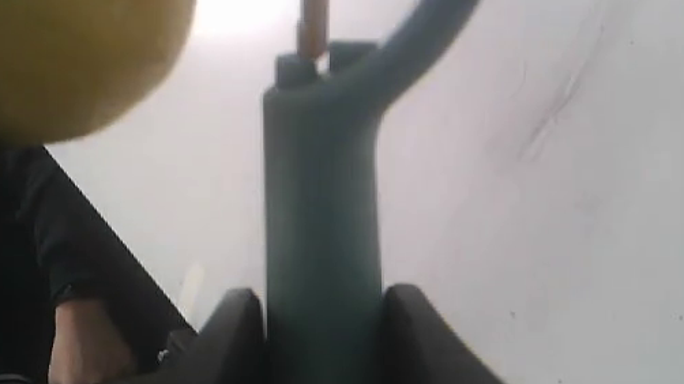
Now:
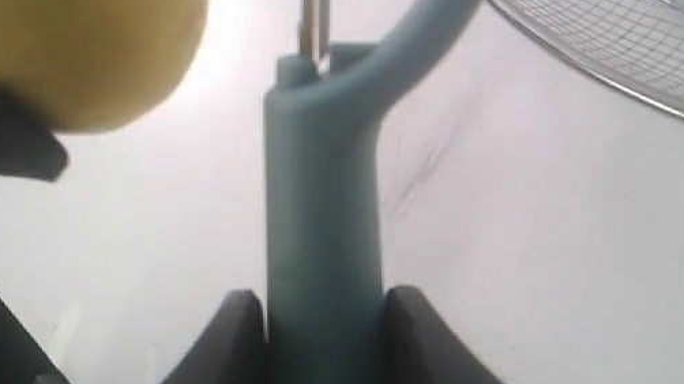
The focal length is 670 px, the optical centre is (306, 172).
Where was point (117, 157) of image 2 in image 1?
[222, 107]
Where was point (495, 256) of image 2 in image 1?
[655, 203]
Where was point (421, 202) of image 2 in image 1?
[556, 140]
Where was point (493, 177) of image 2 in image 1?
[650, 104]
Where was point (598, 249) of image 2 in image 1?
out of view
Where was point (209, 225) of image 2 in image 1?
hidden
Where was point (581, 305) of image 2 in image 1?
out of view
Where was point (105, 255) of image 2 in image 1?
[219, 210]
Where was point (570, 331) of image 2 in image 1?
out of view
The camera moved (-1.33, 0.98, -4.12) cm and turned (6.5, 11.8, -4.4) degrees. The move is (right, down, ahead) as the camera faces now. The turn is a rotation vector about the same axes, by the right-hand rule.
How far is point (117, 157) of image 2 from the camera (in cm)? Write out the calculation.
Same point in image 1: (222, 107)
Lens distortion: small
Corrected for the turn = (222, 107) rotated by (-6.5, -11.8, 4.4) degrees = (79, 170)
Disparity in x = 79 - 117 = -38 px
Pixels from centre = 79 - 306 = -227 px
Depth = (focal length * move right - pixels from centre * move ahead) / disparity = (670 * (-1.33) - (-227) * (-4.12)) / (-38) = (-891.1 - 935.24) / (-38) = -1826.34 / (-38) = 48.1 cm
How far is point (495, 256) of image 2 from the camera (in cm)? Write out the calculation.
Same point in image 1: (655, 203)
Lens distortion: small
Corrected for the turn = (655, 203) rotated by (-6.5, -11.8, 4.4) degrees = (492, 295)
Disparity in y = 295 - 256 = 39 px
Pixels from centre = 295 - 172 = 123 px
Depth = (focal length * move down - pixels from centre * move ahead) / disparity = (670 * 0.98 - 123 * (-4.12)) / 39 = (656.6 - (-506.76)) / 39 = 1163.36 / 39 = 29.8 cm
